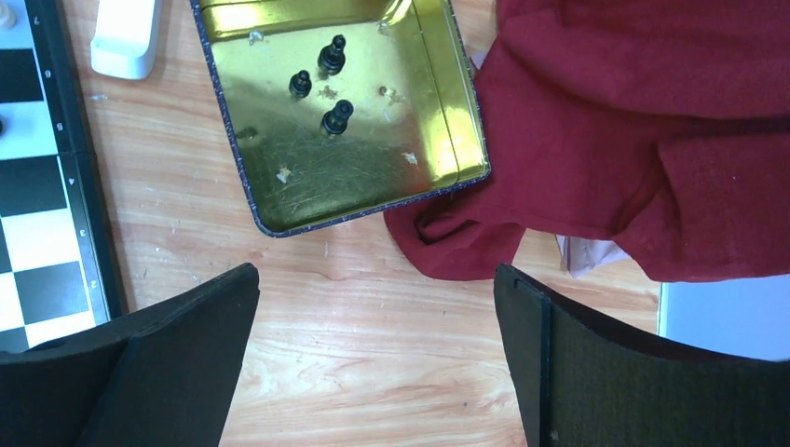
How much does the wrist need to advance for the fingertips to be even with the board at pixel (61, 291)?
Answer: 0.038 meters.
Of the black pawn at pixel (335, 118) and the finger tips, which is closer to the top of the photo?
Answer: The black pawn at pixel (335, 118).
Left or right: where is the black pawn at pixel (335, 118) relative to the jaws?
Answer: Left.
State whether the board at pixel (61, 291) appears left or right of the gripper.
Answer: Left.
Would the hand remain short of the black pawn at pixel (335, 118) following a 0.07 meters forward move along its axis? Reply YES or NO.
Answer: YES.
